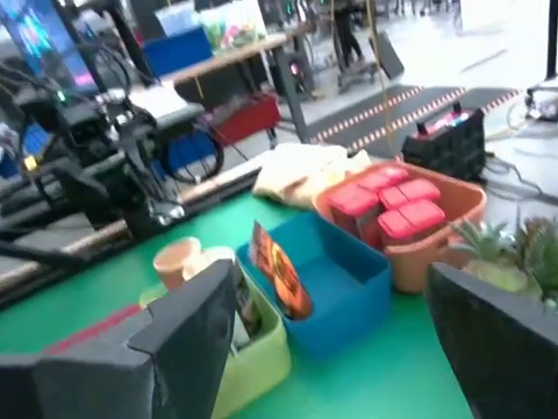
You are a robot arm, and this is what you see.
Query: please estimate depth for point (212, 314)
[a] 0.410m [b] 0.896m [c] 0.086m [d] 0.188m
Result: c
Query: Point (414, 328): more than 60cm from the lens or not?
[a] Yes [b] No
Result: b
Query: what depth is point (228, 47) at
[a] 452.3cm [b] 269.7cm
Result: b
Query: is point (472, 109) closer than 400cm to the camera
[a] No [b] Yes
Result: b
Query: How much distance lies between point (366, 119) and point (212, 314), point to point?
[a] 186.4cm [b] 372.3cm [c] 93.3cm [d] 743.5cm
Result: b
